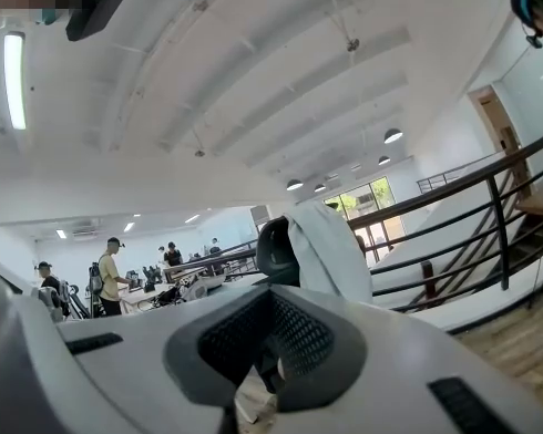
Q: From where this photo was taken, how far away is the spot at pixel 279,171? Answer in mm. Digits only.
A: 6699
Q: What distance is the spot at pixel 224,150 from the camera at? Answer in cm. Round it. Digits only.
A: 468
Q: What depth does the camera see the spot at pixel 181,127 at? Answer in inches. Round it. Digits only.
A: 124
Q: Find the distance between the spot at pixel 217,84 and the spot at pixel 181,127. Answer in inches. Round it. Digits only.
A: 51
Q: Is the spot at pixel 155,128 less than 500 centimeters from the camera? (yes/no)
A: yes
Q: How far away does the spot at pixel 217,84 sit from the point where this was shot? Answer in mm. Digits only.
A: 2487
